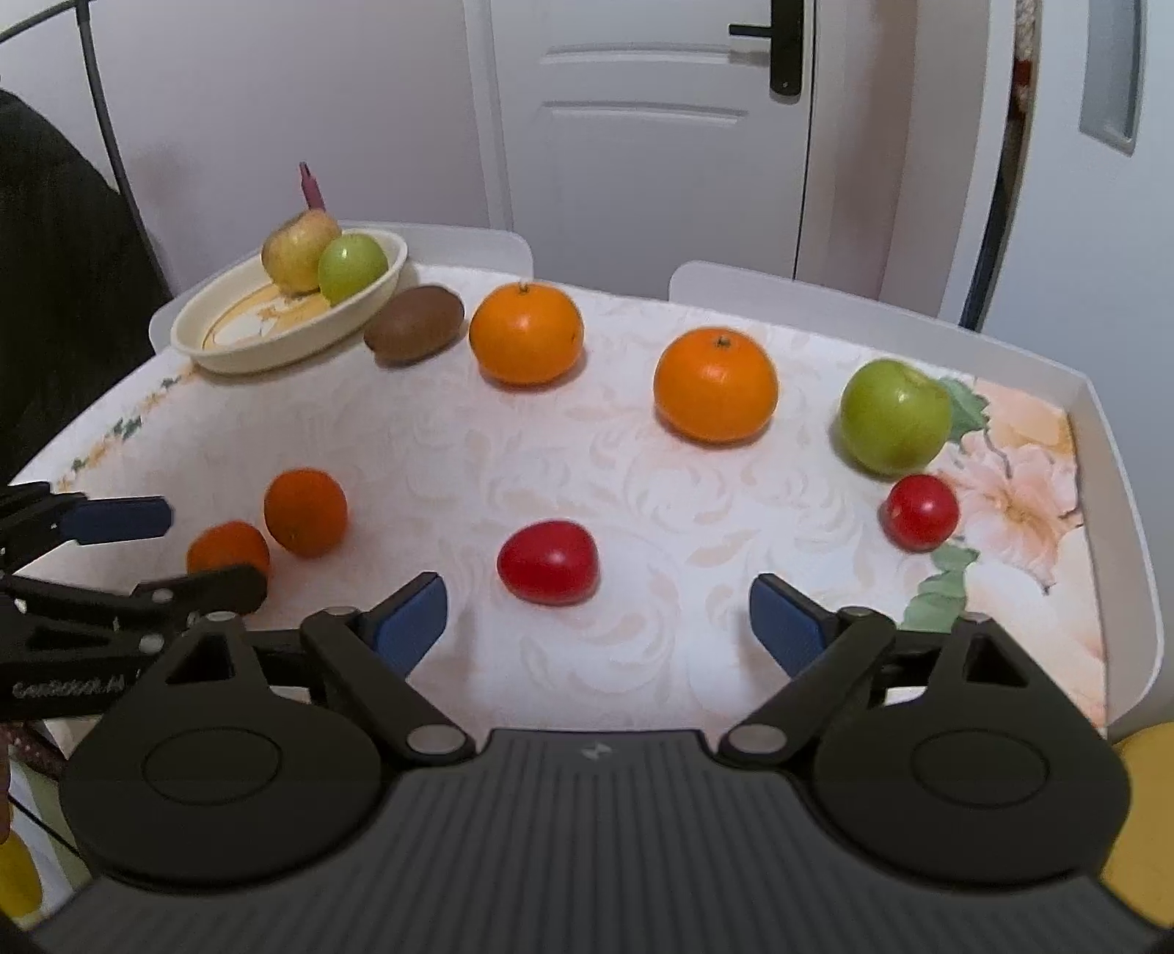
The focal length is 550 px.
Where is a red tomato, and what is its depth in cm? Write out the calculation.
Pixel: (547, 562)
Edges: (496, 563), (599, 563)
Size in the image = 599 - 496 = 103 px
Actual size ≈ 3.7 cm
Distance = focal length · actual size / size in the image = 550 · 3.7 / 103 = 19.8 cm
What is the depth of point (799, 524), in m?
0.22
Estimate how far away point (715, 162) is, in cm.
105.5
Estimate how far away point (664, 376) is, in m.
0.25
